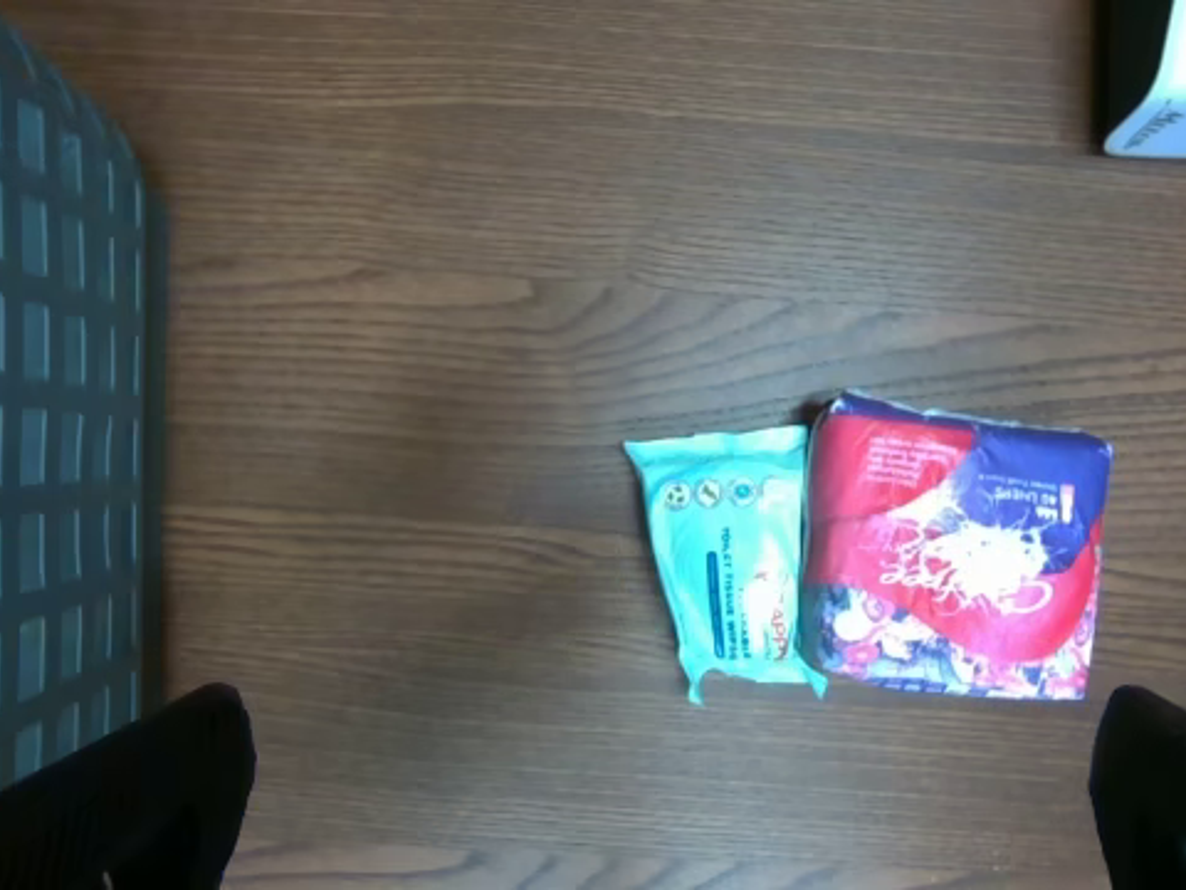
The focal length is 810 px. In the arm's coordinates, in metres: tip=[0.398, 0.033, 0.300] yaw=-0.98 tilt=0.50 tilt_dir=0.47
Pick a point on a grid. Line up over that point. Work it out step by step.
Grid: at (3, 186)
Going straight down, the gripper lands at: (615, 538)
Error right in the image ≈ -0.203 m
Error up in the image ≈ 0.121 m
Image right, in the arm's axes = (cos(yaw), sin(yaw)) = (cos(-0.98), sin(-0.98)) = (0.557, -0.830)
Image up, in the arm's axes = (-sin(yaw), cos(yaw)) = (0.830, 0.557)
Move = error right * image right + error up * image up = -0.203 * (0.557, -0.830) + 0.121 * (0.830, 0.557) = (-0.013, 0.236) m
Target = tip + move = (0.398, 0.033) + (-0.013, 0.236) = (0.385, 0.269) m
Distance to move = sqrt((-0.013)^2 + 0.236^2) = 0.236 m
Already lined up (within 0.02 m)? 0.236 >= 0.02, so no
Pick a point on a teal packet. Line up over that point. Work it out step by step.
Teal packet: at (722, 480)
Going straight down, the gripper lands at: (615, 538)
Error right in the image ≈ 0.050 m
Error up in the image ≈ 0.029 m
Image right, in the arm's axes = (cos(yaw), sin(yaw)) = (cos(-0.98), sin(-0.98)) = (0.557, -0.830)
Image up, in the arm's axes = (-sin(yaw), cos(yaw)) = (0.830, 0.557)
Move = error right * image right + error up * image up = 0.050 * (0.557, -0.830) + 0.029 * (0.830, 0.557) = (0.052, -0.025) m
Target = tip + move = (0.398, 0.033) + (0.052, -0.025) = (0.450, 0.008) m
Distance to move = sqrt(0.052^2 + (-0.025)^2) = 0.058 m
Already lined up (within 0.02 m)? 0.058 >= 0.02, so no
